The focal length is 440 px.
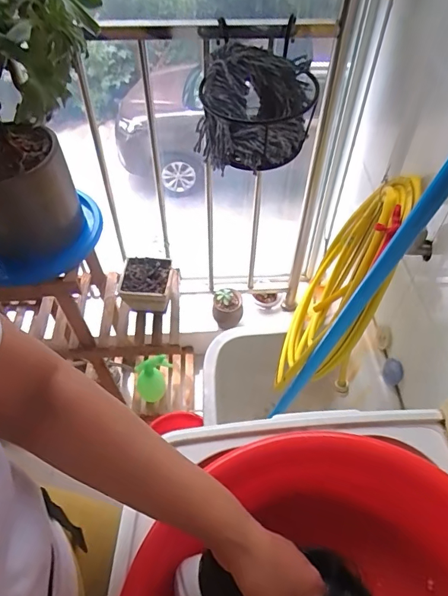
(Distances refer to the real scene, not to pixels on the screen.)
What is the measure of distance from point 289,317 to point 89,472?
3.694ft

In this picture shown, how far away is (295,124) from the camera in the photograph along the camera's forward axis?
0.842m

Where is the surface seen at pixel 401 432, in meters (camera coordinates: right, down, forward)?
(0.201, 0.154, 0.488)

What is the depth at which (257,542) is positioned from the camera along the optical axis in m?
0.343

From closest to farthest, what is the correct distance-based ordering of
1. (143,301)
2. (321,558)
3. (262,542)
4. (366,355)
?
(262,542)
(321,558)
(366,355)
(143,301)

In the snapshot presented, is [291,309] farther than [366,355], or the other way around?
[291,309]

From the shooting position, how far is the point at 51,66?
0.599 m

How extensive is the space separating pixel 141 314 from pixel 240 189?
0.693 metres

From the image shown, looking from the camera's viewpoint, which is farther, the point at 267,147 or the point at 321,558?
the point at 267,147

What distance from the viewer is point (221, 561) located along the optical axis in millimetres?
356

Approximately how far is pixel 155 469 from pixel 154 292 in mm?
677

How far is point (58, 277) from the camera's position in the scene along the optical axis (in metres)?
0.893

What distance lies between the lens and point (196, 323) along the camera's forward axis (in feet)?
4.615

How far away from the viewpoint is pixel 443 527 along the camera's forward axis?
1.315 ft

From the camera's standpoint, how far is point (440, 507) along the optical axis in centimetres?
40.2

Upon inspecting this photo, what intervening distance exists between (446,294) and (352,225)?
0.859 feet

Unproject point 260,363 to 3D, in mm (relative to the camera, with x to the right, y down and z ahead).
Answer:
(117, 215, 1404)

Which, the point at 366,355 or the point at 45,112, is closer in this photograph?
the point at 45,112

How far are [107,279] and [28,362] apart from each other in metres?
0.851

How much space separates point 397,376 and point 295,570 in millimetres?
624

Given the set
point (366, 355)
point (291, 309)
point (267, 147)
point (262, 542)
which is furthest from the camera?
point (291, 309)

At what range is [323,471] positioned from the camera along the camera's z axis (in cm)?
45.6

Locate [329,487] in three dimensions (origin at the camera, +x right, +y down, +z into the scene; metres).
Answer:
(0.114, 0.208, 0.464)
